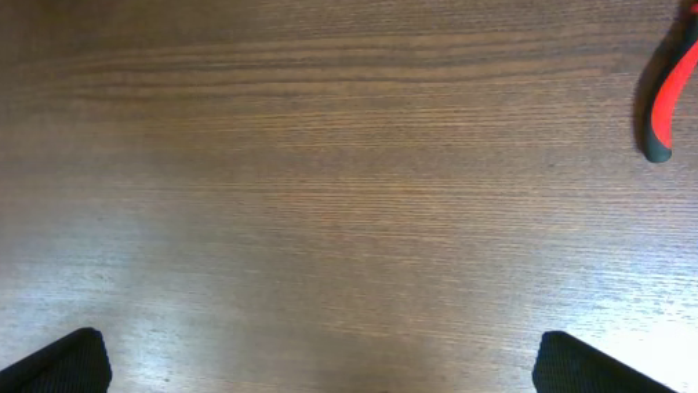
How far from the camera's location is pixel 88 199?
1.182ft

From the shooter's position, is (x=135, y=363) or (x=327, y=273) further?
(x=135, y=363)

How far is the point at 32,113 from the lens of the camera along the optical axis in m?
0.353

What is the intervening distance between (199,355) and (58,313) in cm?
14.6

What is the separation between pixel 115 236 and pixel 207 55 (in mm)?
173

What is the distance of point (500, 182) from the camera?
0.292m

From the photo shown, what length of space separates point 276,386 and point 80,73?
0.970 ft

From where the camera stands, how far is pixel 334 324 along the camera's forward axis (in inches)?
13.34

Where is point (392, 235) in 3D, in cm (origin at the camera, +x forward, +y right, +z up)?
(31.4, 2.9, -2.7)

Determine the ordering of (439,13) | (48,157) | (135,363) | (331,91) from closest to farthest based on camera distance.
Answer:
(439,13) → (331,91) → (48,157) → (135,363)

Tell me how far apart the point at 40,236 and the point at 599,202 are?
0.440m

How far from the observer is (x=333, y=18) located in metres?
0.289

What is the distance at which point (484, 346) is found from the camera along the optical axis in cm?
31.9

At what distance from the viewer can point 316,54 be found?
0.296 meters

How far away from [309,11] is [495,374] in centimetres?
27.9

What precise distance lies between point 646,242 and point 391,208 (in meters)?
0.155

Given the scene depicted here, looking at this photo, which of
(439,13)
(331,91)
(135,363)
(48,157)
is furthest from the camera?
(135,363)

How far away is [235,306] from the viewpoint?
0.354 meters

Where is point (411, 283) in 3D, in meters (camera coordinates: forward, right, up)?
(0.319, 0.043, -0.061)

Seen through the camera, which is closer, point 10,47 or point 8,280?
point 10,47

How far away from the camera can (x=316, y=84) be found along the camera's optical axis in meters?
0.301

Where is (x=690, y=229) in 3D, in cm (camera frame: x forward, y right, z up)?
(27.6, 20.0, -1.9)

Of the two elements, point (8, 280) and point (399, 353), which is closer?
point (399, 353)
